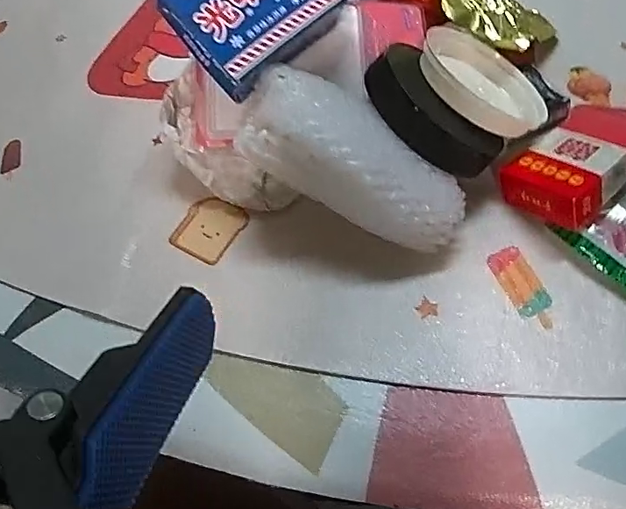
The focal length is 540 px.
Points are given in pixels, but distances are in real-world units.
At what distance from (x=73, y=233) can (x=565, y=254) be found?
31.3 centimetres

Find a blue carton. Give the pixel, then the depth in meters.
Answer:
(258, 1), 0.269 meters

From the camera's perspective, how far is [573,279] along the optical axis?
27.7 cm

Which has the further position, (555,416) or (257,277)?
(257,277)

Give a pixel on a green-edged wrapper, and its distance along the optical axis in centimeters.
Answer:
[624,238], 27.0 centimeters

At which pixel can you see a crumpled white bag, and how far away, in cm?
(209, 142), 31.2 cm

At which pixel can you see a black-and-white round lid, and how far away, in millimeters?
(458,107), 284 millimeters

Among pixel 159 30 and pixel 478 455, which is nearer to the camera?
pixel 478 455

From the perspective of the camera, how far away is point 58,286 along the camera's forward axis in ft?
1.059

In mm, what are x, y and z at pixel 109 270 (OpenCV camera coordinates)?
(-129, 15, 325)

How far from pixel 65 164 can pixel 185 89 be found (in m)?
0.124

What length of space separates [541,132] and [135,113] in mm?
303

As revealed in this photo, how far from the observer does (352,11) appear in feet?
1.089

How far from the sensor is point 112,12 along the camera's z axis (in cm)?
48.9

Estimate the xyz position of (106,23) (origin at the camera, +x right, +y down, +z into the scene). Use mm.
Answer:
(-218, -215, 480)

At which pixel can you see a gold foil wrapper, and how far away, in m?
(486, 1), 0.341 m

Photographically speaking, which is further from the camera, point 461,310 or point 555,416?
point 461,310

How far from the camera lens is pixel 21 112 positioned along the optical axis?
42.1cm

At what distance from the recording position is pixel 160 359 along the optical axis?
100 mm

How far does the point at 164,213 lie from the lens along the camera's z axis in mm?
342

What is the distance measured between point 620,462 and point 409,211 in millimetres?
169

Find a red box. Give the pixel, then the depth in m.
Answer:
[567, 175], 0.272 m

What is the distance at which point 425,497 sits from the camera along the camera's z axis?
0.794 feet
